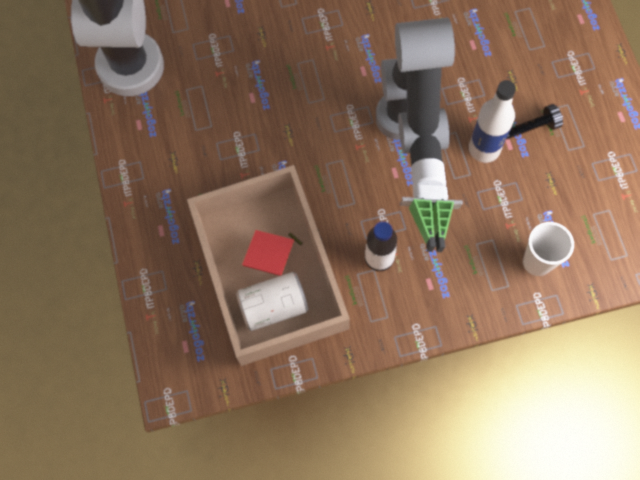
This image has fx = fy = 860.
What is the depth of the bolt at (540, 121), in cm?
158.4
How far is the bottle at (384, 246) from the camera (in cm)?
151.2
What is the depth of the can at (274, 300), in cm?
146.1
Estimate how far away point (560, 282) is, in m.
1.544
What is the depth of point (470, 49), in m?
1.702
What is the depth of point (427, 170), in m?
1.418
